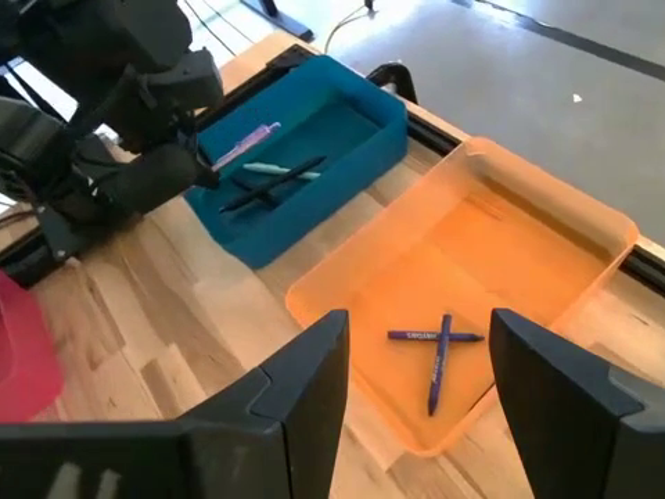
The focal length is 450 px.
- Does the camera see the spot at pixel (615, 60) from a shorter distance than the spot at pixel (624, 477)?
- no
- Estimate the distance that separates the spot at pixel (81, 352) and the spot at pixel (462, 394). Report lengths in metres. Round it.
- roughly 0.42 meters
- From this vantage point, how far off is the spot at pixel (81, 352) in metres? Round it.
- roughly 0.53 meters
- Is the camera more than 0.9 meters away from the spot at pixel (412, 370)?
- no
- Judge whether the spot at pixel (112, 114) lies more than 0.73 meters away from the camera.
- no
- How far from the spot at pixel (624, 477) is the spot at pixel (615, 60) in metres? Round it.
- roughly 2.12 meters
